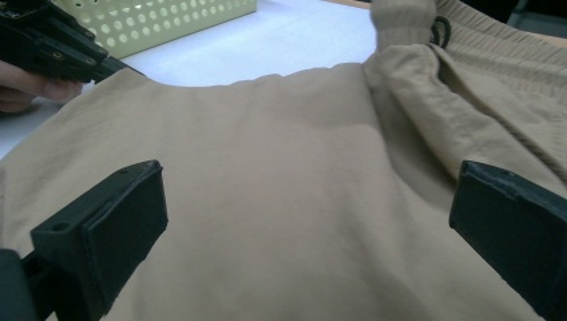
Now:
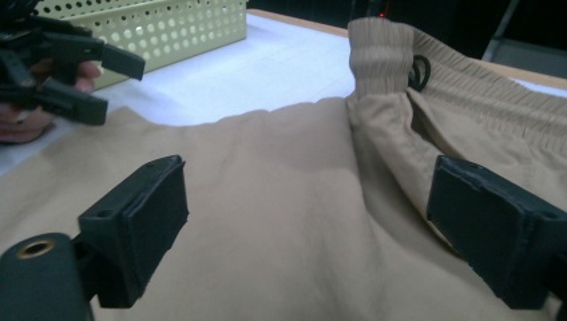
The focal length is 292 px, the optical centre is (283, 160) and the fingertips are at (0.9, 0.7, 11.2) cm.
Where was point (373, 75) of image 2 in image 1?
[396, 24]
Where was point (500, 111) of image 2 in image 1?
[527, 71]
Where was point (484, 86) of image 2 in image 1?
[509, 46]
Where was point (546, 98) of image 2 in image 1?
out of view
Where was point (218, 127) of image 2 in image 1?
[232, 90]
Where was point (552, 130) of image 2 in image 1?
out of view
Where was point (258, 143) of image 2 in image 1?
[273, 105]
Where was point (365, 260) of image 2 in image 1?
[391, 212]
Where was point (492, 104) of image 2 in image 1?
[518, 64]
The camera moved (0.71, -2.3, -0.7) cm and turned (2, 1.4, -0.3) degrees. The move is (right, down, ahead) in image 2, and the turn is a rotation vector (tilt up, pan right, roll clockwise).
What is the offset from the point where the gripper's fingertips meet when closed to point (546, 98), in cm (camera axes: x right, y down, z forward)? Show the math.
Match in image 1: out of view, so can't triangulate
Depth by eye ≈ 25.0 cm
Right of the camera ≈ 22.8 cm
Down from the camera ≈ -5.4 cm
Offset = (right, down, depth) − fingertips = (22.8, -5.4, 25.0) − (0.9, 0.7, 11.2) = (21.9, -6.1, 13.8) cm
Between the fingers? no
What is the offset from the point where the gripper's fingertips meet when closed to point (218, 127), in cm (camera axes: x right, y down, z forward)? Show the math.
Match in image 1: (232, 90)
Lens distortion: small
Corrected for the turn = (232, 90) rotated by (-2, -1.4, 0.3) degrees = (225, 100)
Disparity in y = 100 − 127 = -27 px
Pixels from centre = 100 − 160 = -60 px
Depth = (focal length × move down − pixels from centre × move ahead) / disparity = (292 × (-2.3) − (-60) × (-0.7)) / (-27) = (-671.6 − 42) / (-27) = -713.6 / (-27) = 26.4 cm
Right of the camera = (x − centre x) × depth / focal length = (218 − 283) × 26.4 / 292 = -5.9 cm
Down from the camera = (y − centre y) × depth / focal length = (127 − 160) × 26.4 / 292 = -3.0 cm
Offset = (right, down, depth) − fingertips = (-5.9, -3.0, 26.4) − (0.9, 0.7, 11.2) = (-6.8, -3.7, 15.2) cm
Between the fingers? no
